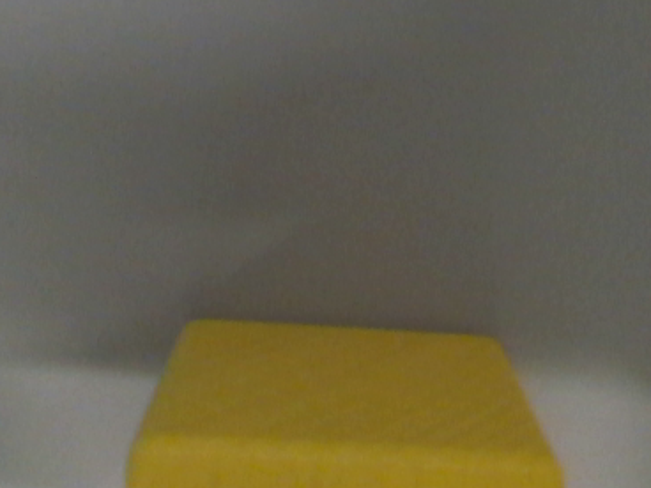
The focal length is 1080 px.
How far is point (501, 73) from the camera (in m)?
0.14
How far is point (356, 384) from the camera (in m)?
0.13
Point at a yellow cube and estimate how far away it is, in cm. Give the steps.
Location: (298, 449)
Endpoints: (133, 447), (549, 447)
Span in the image = 549 - 133 = 416 px
Actual span ≈ 4.2 cm
Depth = focal length * actual span / span in the image = 1080 * 4.2 / 416 = 10.9 cm
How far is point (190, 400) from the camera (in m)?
0.12
